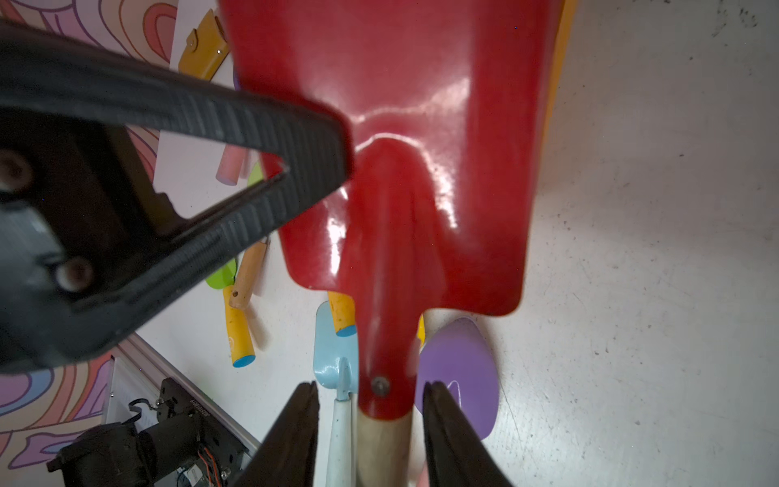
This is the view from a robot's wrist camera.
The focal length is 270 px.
Leaving out the nearer of the red shovel near (431, 75) and the handle near (339, 459) to the camera, is the handle near (339, 459) the one left?
Answer:
Yes
Would the red shovel near (431, 75) need a longer hook than the handle near (339, 459) to pull it in to the camera?
Answer:
No
